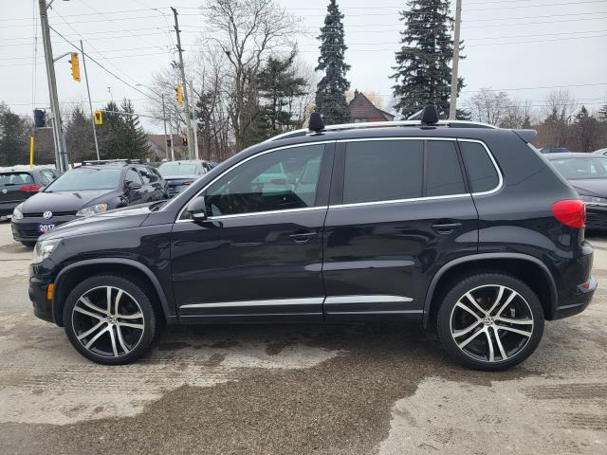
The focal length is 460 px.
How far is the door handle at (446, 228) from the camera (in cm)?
290.7
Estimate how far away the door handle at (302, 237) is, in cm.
300.3
